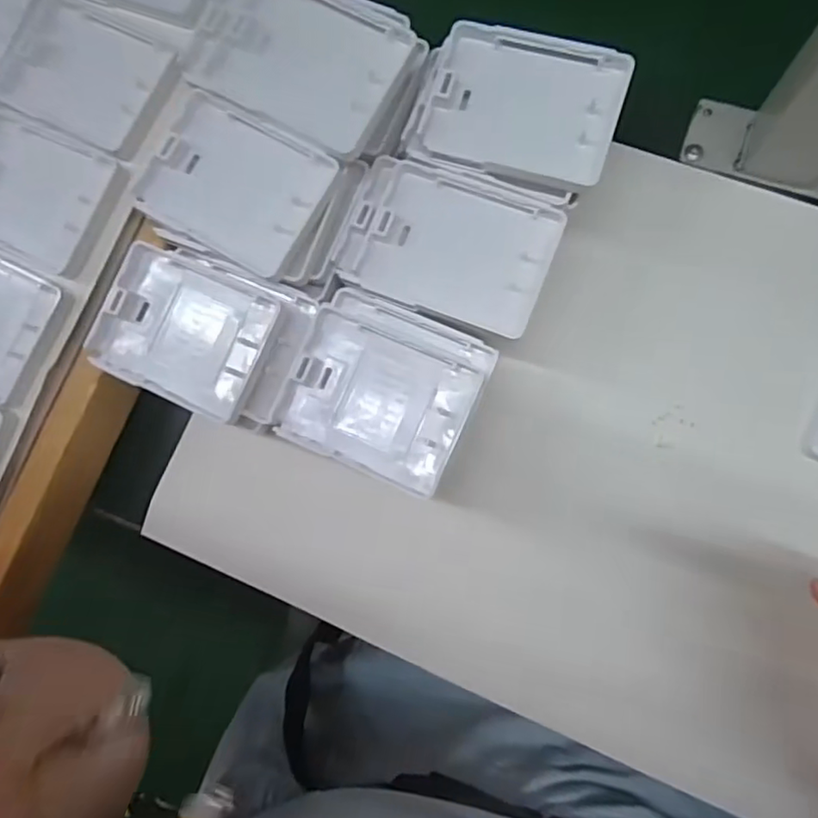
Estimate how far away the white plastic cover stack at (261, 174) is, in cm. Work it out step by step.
Opposite edges: (145, 141), (326, 225)
Real span ≈ 9.9 cm
Span in the image = √((326 − 145)² + (225 − 141)²) = 200 px
Focal length ≈ 590 px
Depth = focal length × real span ÷ span in the image = 590 × 9.9 ÷ 200 = 29.2 cm
